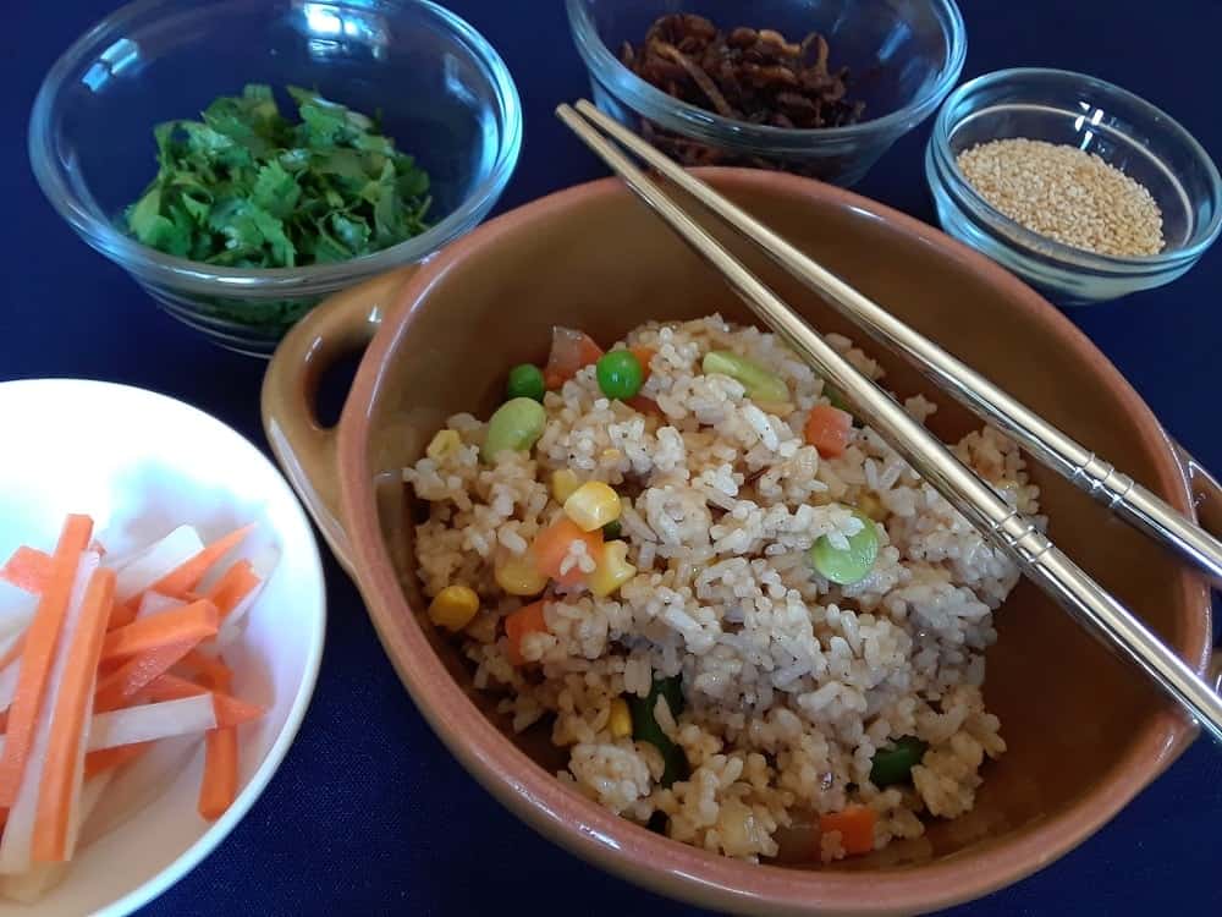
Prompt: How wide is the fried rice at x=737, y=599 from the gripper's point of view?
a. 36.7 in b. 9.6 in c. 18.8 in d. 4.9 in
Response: d.

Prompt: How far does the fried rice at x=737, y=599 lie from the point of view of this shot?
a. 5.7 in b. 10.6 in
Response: b.

